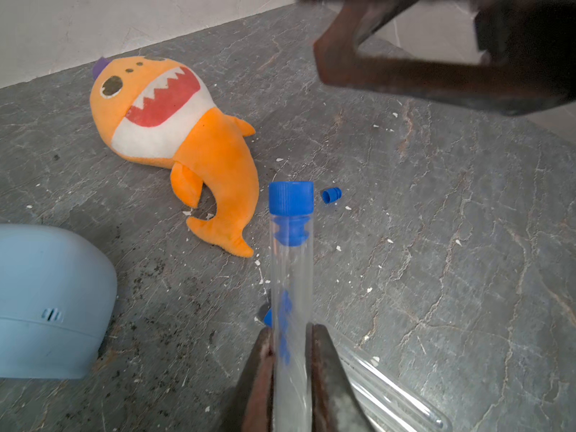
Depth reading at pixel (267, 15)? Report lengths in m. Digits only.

0.516

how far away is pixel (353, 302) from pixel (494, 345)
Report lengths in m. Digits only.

0.130

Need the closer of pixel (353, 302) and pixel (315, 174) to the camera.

pixel (353, 302)

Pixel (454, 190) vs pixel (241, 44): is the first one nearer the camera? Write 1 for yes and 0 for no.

1

